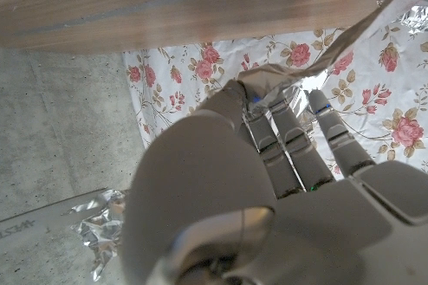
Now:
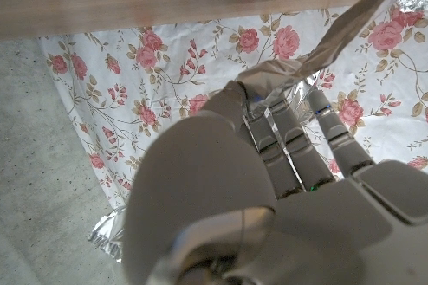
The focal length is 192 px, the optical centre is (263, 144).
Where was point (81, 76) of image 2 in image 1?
[150, 84]
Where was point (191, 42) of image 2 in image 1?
[245, 56]
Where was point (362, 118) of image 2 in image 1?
[421, 139]
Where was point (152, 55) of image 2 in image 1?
[209, 68]
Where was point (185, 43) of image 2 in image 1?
[240, 57]
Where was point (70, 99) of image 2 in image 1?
[139, 103]
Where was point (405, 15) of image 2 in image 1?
out of view
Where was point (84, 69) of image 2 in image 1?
[153, 78]
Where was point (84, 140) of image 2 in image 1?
[144, 139]
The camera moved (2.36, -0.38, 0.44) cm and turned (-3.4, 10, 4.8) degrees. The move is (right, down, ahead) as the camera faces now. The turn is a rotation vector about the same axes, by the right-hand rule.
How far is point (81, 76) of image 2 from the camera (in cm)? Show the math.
Match in image 1: (150, 84)
Lens distortion: small, but non-square pixels can throw off triangulation
Depth by eye ≈ 56.6 cm
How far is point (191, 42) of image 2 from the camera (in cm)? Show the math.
Match in image 1: (245, 56)
Lens distortion: small, but non-square pixels can throw off triangulation
Depth by eye ≈ 48.0 cm
